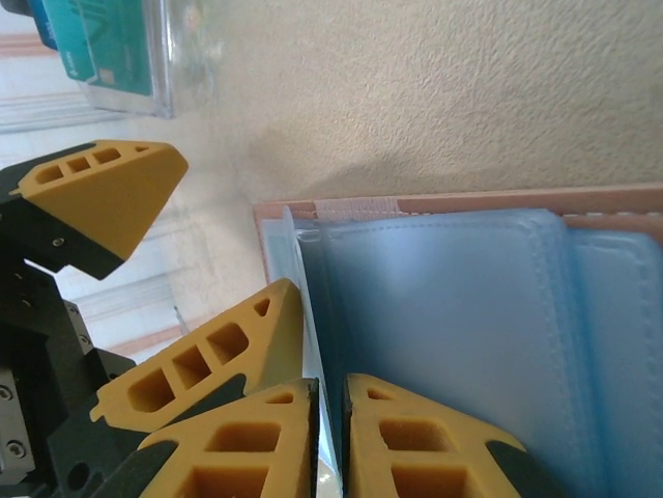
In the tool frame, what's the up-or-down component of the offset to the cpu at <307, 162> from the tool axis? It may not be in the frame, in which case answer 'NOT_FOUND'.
NOT_FOUND
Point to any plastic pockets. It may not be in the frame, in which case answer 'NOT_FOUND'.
<445, 312>
